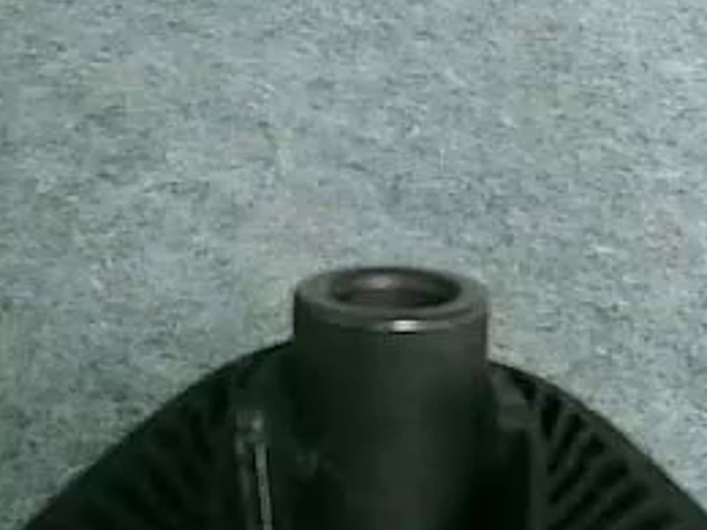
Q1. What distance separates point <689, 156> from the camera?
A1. 331 mm

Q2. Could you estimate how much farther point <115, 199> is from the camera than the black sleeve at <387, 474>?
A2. 169 mm

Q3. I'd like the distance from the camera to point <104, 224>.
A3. 283 mm

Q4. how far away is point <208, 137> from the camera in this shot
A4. 309 mm

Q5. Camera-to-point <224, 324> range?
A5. 265 mm

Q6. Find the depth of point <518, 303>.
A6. 282 mm

